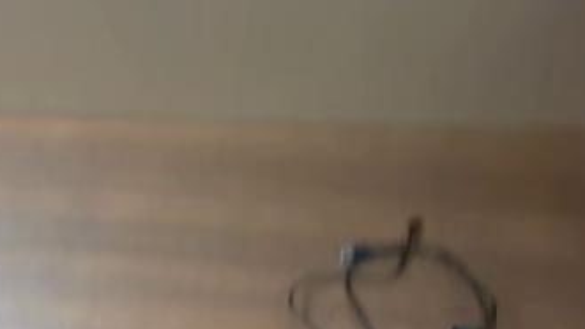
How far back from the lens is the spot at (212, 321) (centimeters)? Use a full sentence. The depth of the spot at (212, 321) is 56.8 cm.
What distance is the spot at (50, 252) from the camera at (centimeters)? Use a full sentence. The spot at (50, 252) appears at a camera distance of 62.4 cm.
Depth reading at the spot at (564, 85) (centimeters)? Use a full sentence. In this image, the depth of the spot at (564, 85) is roughly 72.0 cm.
